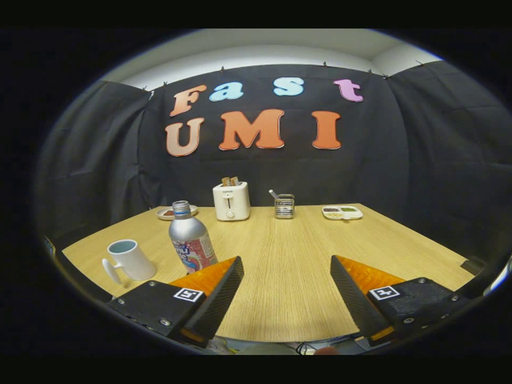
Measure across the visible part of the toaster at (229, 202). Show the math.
Real span ≈ 15.7 cm
Opposite edges: (214, 204), (249, 200)
Apparent span = √((249 − 214)² + (204 − 200)²) = 35 px
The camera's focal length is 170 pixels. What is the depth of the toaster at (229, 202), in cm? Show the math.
Depth = focal length × real span ÷ apparent span = 170 × 15.7 ÷ 35 = 76.3 cm
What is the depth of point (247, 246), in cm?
46.4
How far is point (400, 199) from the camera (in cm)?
86.6
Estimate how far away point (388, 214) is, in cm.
89.9
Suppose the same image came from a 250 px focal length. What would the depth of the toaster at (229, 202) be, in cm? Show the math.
Depth = focal length × real span ÷ apparent span = 250 × 15.7 ÷ 35 = 112.1 cm
